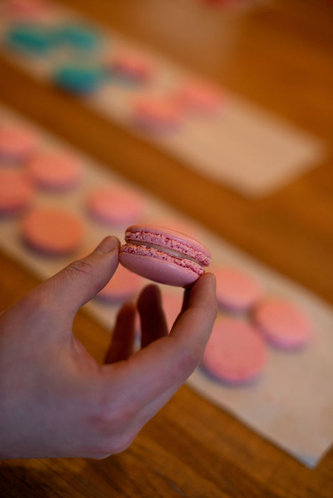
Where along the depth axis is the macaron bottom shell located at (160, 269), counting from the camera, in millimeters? Approximately 413 millimeters.
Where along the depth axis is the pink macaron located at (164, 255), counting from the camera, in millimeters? Approximately 415 millimeters.
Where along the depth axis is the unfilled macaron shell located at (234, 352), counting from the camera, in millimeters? Approximately 517 millimeters.
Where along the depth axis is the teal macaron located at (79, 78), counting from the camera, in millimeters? Approximately 804 millimeters.
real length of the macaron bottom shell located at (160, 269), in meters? Approximately 0.040 meters.
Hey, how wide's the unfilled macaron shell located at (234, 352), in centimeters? Approximately 4.2 centimeters.
